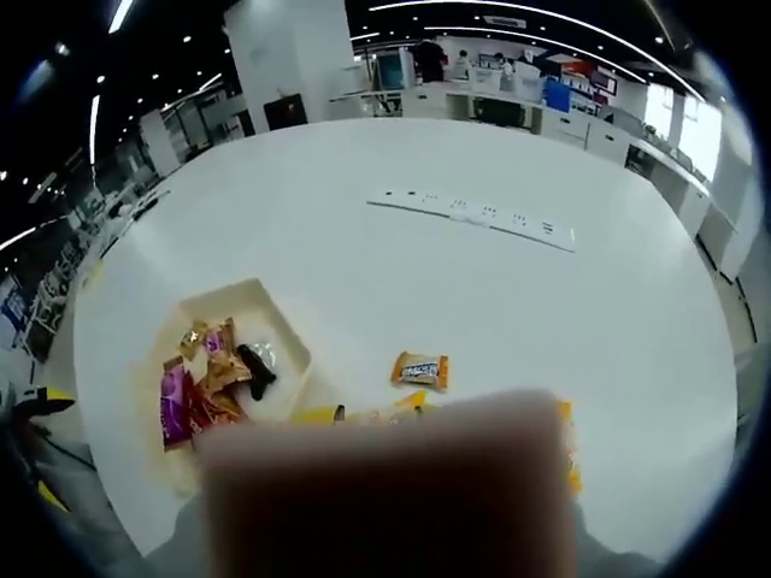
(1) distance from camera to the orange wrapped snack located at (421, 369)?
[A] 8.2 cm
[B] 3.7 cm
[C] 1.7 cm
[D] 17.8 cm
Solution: D
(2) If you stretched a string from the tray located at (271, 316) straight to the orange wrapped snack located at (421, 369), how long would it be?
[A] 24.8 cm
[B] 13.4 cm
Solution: B
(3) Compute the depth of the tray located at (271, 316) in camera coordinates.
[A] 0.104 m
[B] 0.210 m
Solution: B
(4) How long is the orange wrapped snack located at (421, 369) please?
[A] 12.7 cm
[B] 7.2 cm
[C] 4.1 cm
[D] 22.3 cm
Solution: C
